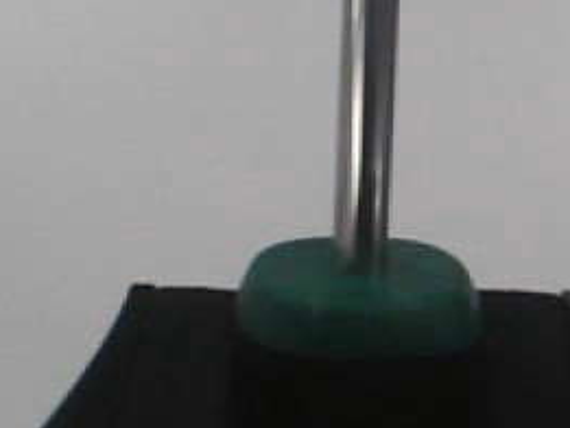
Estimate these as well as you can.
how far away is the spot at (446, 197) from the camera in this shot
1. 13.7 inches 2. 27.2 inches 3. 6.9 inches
1

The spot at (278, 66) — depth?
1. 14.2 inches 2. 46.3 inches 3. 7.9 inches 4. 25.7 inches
1

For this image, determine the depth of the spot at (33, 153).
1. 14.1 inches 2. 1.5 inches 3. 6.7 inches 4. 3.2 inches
1

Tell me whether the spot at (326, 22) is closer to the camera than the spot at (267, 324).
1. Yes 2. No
2

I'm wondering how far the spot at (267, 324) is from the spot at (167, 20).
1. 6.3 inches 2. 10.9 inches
2

